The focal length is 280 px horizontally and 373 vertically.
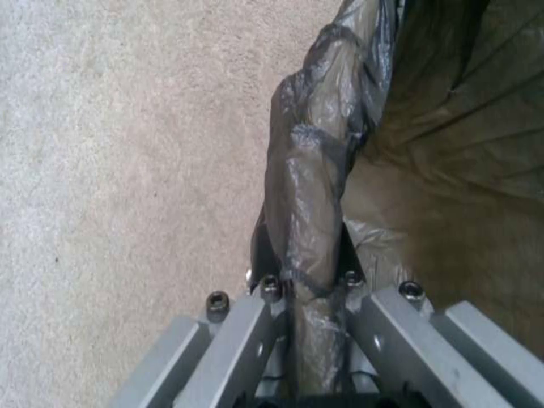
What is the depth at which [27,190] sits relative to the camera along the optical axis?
230 mm

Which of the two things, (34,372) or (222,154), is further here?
(222,154)

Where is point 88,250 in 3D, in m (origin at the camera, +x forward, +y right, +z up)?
(0.234, -0.155, -0.027)

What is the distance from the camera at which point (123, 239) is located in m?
0.24

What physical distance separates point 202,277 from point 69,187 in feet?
0.42

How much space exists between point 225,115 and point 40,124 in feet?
0.54

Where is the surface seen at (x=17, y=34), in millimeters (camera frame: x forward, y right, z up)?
(252, -231, 119)

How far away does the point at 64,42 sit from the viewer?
0.860 ft

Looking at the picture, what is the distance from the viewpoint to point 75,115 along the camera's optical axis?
0.828 ft

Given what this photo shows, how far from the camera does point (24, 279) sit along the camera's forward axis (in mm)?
217

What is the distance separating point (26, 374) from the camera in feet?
0.68

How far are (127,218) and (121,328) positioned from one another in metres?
0.07

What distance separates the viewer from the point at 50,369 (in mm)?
211

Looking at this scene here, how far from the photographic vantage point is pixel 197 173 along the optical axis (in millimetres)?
274

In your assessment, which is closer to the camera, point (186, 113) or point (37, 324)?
point (37, 324)

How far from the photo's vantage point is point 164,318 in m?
0.24

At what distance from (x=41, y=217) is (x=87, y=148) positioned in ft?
0.19

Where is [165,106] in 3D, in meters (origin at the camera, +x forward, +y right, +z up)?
(0.278, -0.106, 0.077)

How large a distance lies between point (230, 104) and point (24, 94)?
184mm

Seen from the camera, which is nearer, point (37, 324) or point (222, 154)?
point (37, 324)

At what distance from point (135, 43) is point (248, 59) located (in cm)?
11.8
